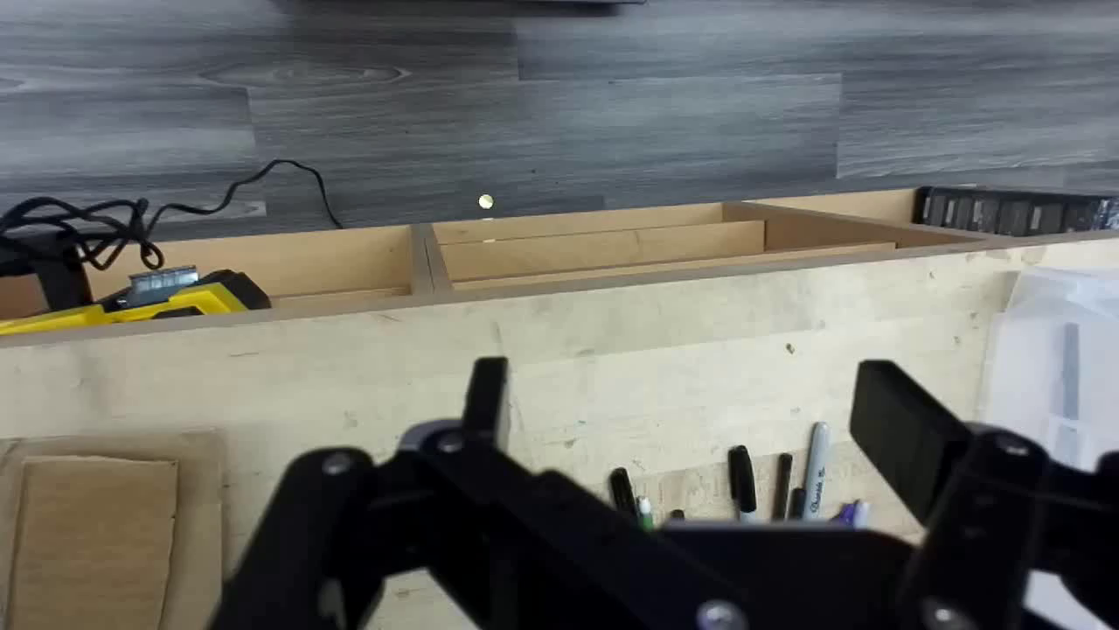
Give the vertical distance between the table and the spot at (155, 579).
2.7 centimetres.
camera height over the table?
39.0 centimetres.
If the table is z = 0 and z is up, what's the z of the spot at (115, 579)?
2.7 centimetres.
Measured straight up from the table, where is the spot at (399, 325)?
0.0 centimetres.
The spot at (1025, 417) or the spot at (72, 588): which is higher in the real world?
The spot at (72, 588).
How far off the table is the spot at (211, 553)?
1.7 centimetres.
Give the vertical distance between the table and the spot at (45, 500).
2.1 centimetres.
